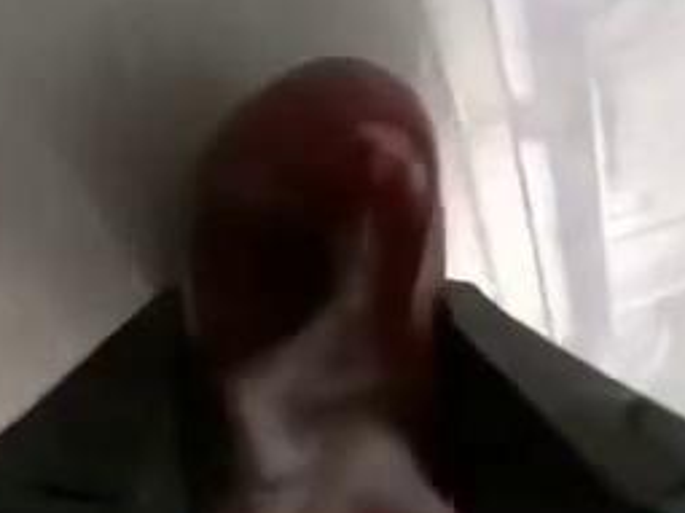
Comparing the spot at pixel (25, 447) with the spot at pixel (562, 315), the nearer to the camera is the spot at pixel (25, 447).
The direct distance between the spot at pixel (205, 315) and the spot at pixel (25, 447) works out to 2.6 cm.
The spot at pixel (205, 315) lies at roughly 8.7 cm from the camera.
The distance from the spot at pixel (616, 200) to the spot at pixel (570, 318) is 2.3 cm.
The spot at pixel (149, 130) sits 8.5 cm from the camera.
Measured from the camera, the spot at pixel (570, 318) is 12.9 cm away.
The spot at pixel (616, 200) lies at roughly 11.2 cm from the camera.
